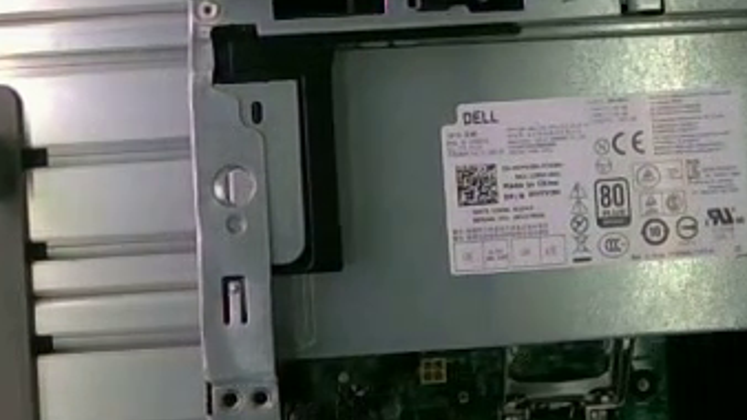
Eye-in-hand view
What's the camera depth reading for the white label at <633, 177>, in centimetres? A rough figure will do.
Answer:
approximately 22 cm
Along its longest axis, how long is the white label at <633, 177>, in centimetres? A rough figure will do.
Answer:
approximately 8 cm
The white label at <633, 177>: how wide, in centimetres? A rough figure will do.
Answer:
approximately 4 cm
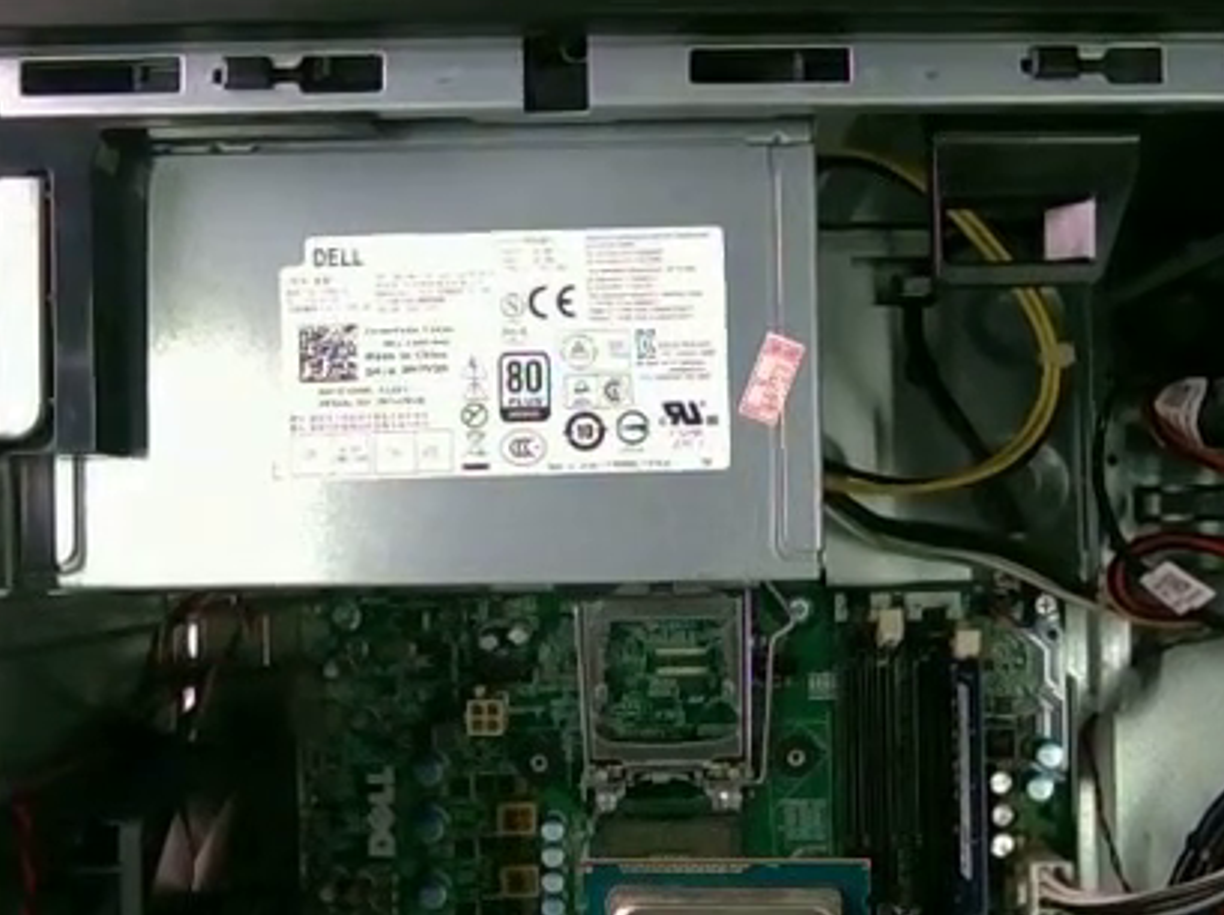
What's the camera depth reading for the grey power supply box at <462, 354>, in centimetres? A rough figure will do.
Answer:
approximately 21 cm
Along its longest axis, how long is the grey power supply box at <462, 354>, in centimetres? A rough figure will do.
Answer:
approximately 12 cm
The grey power supply box at <462, 354>: how wide, in centimetres? A rough figure will do.
Answer:
approximately 8 cm
